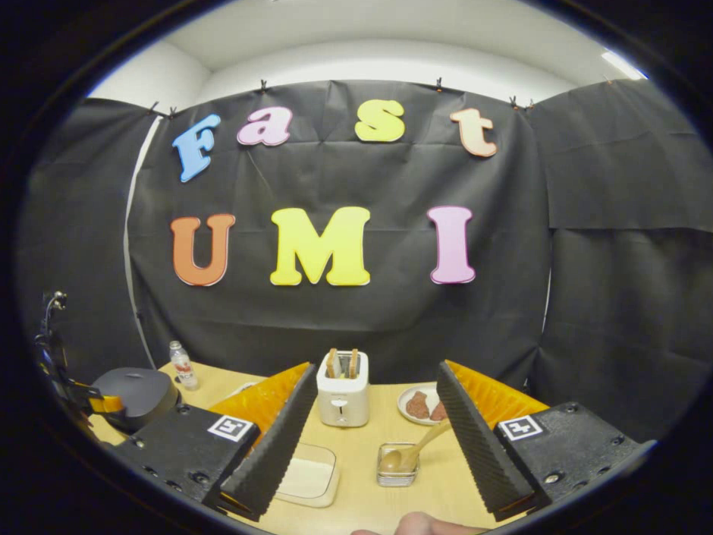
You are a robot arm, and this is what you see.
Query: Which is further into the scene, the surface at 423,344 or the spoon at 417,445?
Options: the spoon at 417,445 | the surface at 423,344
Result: the surface at 423,344
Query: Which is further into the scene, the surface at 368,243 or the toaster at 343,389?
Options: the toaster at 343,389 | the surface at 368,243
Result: the surface at 368,243
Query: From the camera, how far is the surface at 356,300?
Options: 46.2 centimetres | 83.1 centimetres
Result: 83.1 centimetres
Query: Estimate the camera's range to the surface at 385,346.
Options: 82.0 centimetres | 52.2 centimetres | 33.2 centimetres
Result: 82.0 centimetres
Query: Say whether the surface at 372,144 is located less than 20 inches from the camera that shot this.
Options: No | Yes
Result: No
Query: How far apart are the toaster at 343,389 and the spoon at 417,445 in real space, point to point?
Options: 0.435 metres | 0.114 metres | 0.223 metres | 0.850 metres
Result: 0.223 metres
